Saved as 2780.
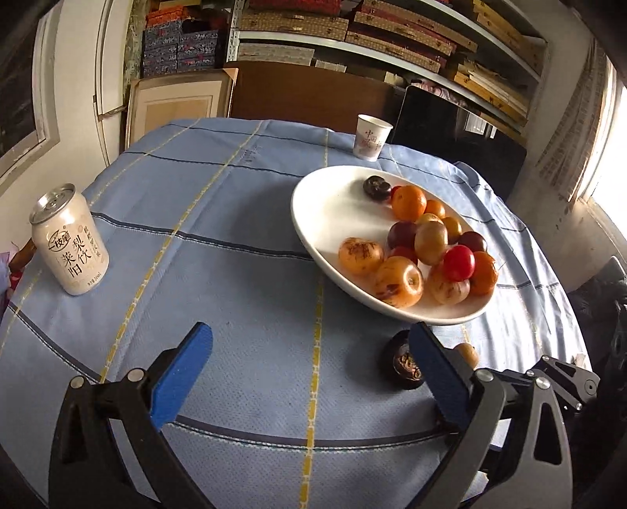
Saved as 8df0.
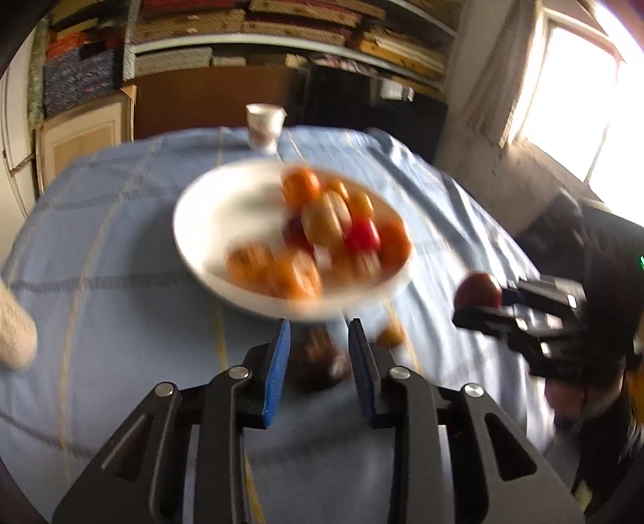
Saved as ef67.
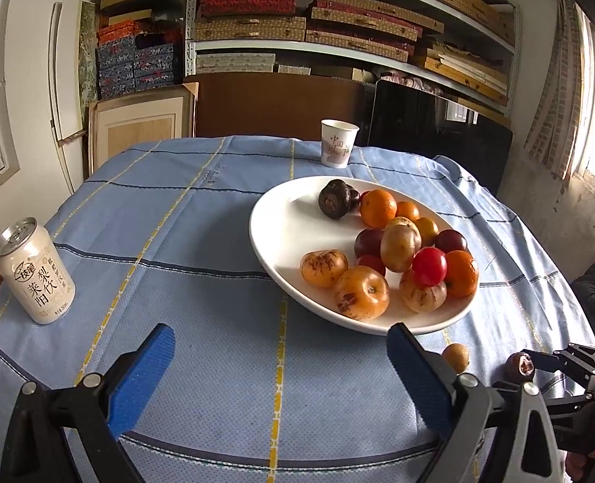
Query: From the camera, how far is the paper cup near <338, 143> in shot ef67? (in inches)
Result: 18
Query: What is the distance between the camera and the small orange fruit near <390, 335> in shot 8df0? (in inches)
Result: 7
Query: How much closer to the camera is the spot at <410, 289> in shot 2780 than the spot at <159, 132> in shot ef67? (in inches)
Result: 35
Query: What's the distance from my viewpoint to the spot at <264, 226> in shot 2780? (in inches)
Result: 10
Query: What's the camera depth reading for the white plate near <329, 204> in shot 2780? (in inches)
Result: 11
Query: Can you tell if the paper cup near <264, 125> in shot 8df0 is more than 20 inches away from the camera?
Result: Nope.
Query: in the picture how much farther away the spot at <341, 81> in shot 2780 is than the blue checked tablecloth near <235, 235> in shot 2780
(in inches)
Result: 29
